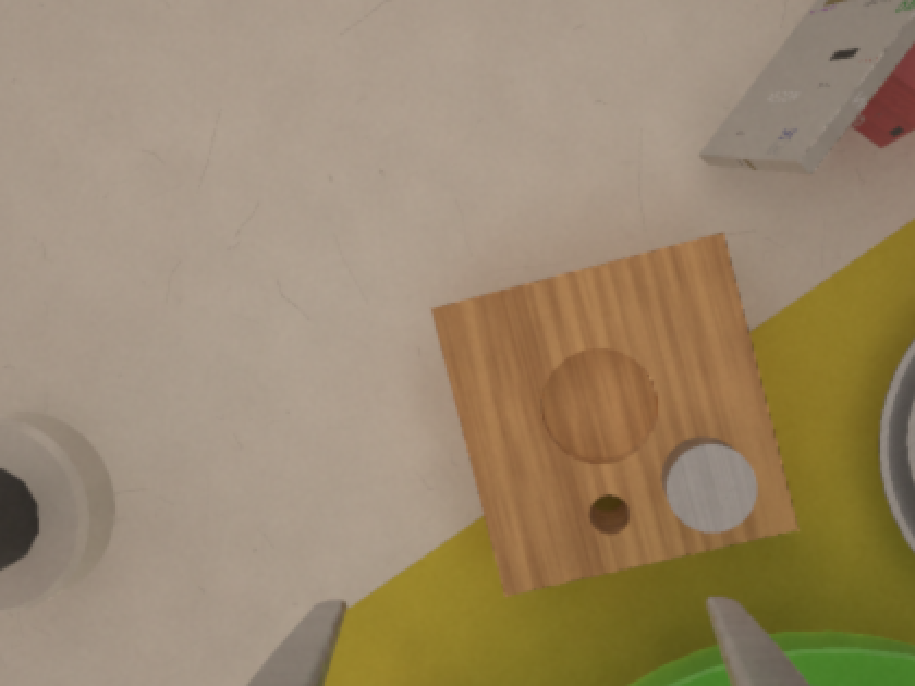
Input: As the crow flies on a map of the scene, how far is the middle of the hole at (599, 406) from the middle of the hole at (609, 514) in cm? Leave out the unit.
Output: 4.4
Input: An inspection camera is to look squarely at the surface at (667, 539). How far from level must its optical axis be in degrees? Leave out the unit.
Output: 90
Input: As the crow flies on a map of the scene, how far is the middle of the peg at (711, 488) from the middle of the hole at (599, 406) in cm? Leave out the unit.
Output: 5.0
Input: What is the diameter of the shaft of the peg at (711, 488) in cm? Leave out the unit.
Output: 3.3
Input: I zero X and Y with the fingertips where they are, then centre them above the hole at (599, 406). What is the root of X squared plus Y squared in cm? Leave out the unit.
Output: 3.3
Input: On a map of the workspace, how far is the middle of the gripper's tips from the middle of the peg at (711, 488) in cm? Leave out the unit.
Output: 6.0
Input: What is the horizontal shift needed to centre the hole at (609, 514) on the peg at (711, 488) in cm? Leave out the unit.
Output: 4.0
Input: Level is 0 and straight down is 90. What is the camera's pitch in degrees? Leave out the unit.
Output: 80
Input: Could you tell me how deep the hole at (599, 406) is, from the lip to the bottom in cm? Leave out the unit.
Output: 1.1
